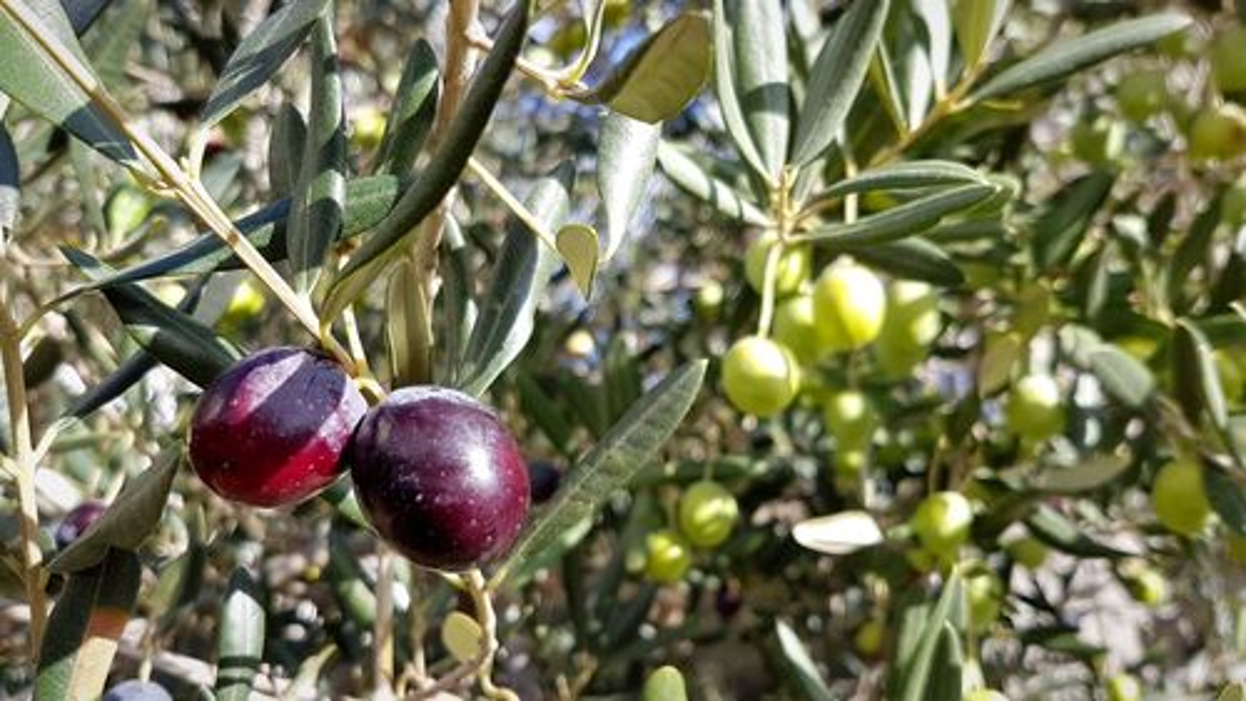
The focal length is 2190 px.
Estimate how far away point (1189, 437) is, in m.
0.390
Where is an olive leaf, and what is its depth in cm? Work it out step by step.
Position in the image: (320, 165)
Edge pixels: (305, 293), (332, 6)
Apparent size = √((332 - 305)² + (293 - 6)²) = 288 px
Actual size ≈ 3.6 cm
Depth = focal length · actual size / apparent size = 2190 · 3.6 / 288 = 27.4 cm
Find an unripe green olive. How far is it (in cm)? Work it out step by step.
Position in the image: (908, 328)
Edge pixels: (893, 375), (920, 283)
Apparent size = √((920 - 893)² + (375 - 283)²) = 96 px
Actual size ≈ 1.8 cm
Depth = focal length · actual size / apparent size = 2190 · 1.8 / 96 = 41.1 cm
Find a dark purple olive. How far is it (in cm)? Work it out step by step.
Position in the image: (439, 477)
Edge pixels: (380, 405), (502, 552)
Apparent size = √((502 - 380)² + (552 - 405)²) = 191 px
Actual size ≈ 2.2 cm
Depth = focal length · actual size / apparent size = 2190 · 2.2 / 191 = 25.2 cm
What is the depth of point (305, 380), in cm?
25.3
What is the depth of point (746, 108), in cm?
36.9
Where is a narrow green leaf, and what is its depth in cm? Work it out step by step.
Position in the image: (260, 235)
Edge pixels: (61, 298), (399, 190)
Apparent size = √((399 - 61)² + (298 - 190)²) = 355 px
Actual size ≈ 4.5 cm
Depth = focal length · actual size / apparent size = 2190 · 4.5 / 355 = 27.8 cm
